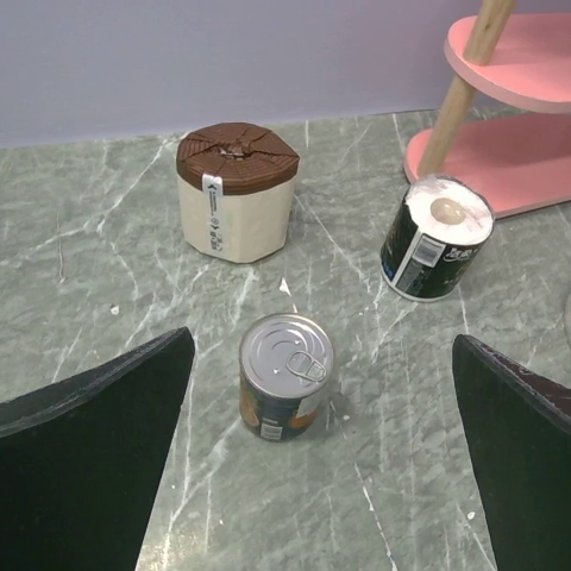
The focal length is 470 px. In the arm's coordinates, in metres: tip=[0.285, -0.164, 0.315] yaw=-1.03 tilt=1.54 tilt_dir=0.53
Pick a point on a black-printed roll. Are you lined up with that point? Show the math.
Black-printed roll: at (441, 226)
Where the gripper would land if lowered straight down: (263, 526)
Error right in the image ≈ 0.145 m
Error up in the image ≈ 0.263 m
Image right, in the arm's axes = (cos(yaw), sin(yaw)) = (cos(-1.03), sin(-1.03)) = (0.515, -0.857)
Image up, in the arm's axes = (-sin(yaw), cos(yaw)) = (0.857, 0.515)
Move = error right × image right + error up × image up = 0.145 × (0.515, -0.857) + 0.263 × (0.857, 0.515) = (0.300, 0.011) m
Target = tip + move = (0.285, -0.164) + (0.300, 0.011) = (0.585, -0.153) m
Distance to move = √(0.300² + 0.011²) = 0.300 m
Lined up (within 0.02 m)? 0.300 ≥ 0.02, so no
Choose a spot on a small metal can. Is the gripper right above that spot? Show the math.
Small metal can: at (286, 350)
Where the gripper would land if lowered straight down: (263, 526)
Error right in the image ≈ 0.000 m
Error up in the image ≈ 0.105 m
Image right, in the arm's axes = (cos(yaw), sin(yaw)) = (cos(-1.03), sin(-1.03)) = (0.515, -0.857)
Image up, in the arm's axes = (-sin(yaw), cos(yaw)) = (0.857, 0.515)
Move = error right × image right + error up × image up = 0.000 × (0.515, -0.857) + 0.105 × (0.857, 0.515) = (0.090, 0.054) m
Target = tip + move = (0.285, -0.164) + (0.090, 0.054) = (0.375, -0.110) m
Distance to move = √(0.090² + 0.054²) = 0.105 m
Lined up (within 0.02 m)? 0.105 ≥ 0.02, so no
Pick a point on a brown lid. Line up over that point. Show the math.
Brown lid: at (243, 154)
Where the gripper would land if lowered straight down: (263, 526)
Error right in the image ≈ -0.062 m
Error up in the image ≈ 0.316 m
Image right, in the arm's axes = (cos(yaw), sin(yaw)) = (cos(-1.03), sin(-1.03)) = (0.515, -0.857)
Image up, in the arm's axes = (-sin(yaw), cos(yaw)) = (0.857, 0.515)
Move = error right × image right + error up × image up = -0.062 × (0.515, -0.857) + 0.316 × (0.857, 0.515) = (0.239, 0.216) m
Target = tip + move = (0.285, -0.164) + (0.239, 0.216) = (0.524, 0.052) m
Distance to move = √(0.239² + 0.216²) = 0.322 m
Lined up to begin with (within 0.02 m)? 0.322 ≥ 0.02, so no
